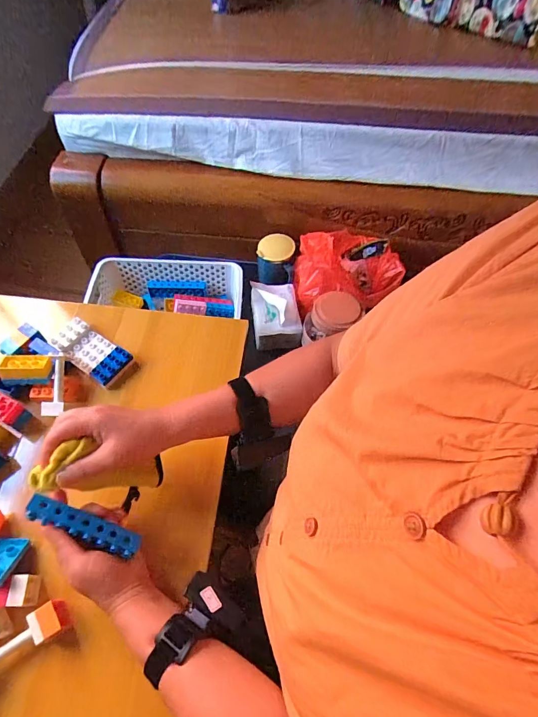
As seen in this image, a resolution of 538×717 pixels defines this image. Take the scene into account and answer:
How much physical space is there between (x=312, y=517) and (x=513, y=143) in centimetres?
89.2

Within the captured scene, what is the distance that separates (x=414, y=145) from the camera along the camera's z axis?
83.9 cm

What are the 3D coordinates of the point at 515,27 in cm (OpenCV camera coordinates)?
(53.3, -72.2, 100.6)

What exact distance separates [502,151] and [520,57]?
11.14 inches

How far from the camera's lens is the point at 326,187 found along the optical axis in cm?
85.4

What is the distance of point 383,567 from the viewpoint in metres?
0.198

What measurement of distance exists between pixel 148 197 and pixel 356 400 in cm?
81.6

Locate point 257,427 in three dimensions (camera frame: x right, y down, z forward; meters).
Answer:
(-0.017, 0.087, 0.438)

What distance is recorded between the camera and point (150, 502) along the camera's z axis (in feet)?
1.406

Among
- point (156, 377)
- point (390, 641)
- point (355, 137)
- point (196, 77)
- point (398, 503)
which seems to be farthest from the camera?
point (196, 77)

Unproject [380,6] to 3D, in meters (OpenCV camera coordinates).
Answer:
(0.284, -0.937, 1.186)

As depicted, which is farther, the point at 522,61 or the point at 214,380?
the point at 522,61

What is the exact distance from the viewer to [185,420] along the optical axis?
405 mm

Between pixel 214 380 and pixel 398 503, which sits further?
pixel 214 380

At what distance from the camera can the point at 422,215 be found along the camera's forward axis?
2.858ft

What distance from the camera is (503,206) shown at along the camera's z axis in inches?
33.93

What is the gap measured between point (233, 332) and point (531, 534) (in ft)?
1.663

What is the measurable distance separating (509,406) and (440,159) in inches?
31.92

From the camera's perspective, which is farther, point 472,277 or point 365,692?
point 472,277

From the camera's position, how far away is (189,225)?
933 millimetres

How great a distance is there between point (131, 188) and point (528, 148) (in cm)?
82.0

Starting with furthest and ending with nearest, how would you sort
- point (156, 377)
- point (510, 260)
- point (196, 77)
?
point (196, 77)
point (156, 377)
point (510, 260)

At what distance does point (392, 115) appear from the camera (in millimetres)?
867
